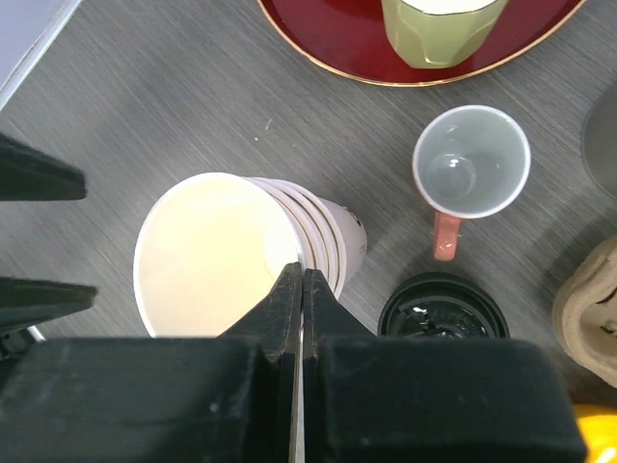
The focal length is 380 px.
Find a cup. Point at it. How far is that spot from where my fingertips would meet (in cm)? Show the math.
Where the fingertips would meet: pixel (302, 276), depth ≈ 14.9 cm
Cup: pixel (472, 154), depth ≈ 29.3 cm
Forward = object depth - fingertip depth = 29.3 - 14.9 = 14.4 cm
Right of the fingertips ≈ 13.0 cm
Down from the fingertips ≈ -7.7 cm
Distance = √(forward² + right² + down²) = √(14.4² + 13.0² + (-7.7)²) = 20.9 cm
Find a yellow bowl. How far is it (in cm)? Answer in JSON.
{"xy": [596, 420], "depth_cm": 24.5}
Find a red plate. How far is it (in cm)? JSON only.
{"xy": [339, 34], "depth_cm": 32.6}
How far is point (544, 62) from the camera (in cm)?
29.8
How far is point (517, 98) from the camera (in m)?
0.302
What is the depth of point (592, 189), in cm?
29.2
